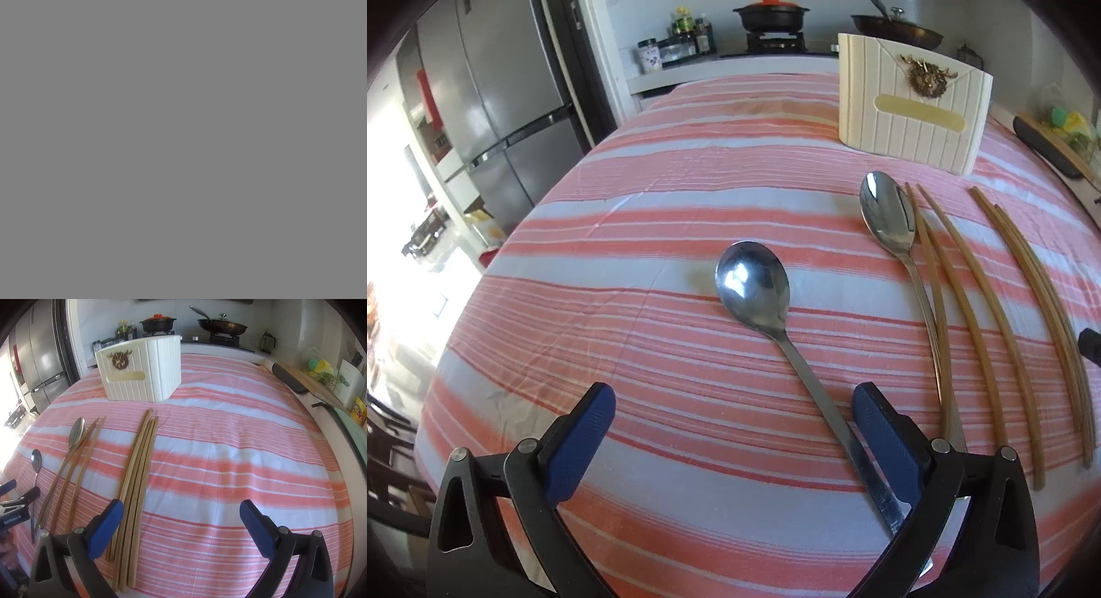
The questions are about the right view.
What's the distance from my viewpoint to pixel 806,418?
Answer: From the lens, pixel 806,418 is about 106 millimetres away.
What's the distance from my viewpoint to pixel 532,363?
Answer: From the lens, pixel 532,363 is about 138 millimetres away.
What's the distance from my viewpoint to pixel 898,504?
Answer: From the lens, pixel 898,504 is about 76 millimetres away.
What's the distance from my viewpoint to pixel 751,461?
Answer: From the lens, pixel 751,461 is about 99 millimetres away.
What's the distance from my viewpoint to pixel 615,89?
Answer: From the lens, pixel 615,89 is about 549 millimetres away.
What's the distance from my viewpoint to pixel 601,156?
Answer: From the lens, pixel 601,156 is about 309 millimetres away.
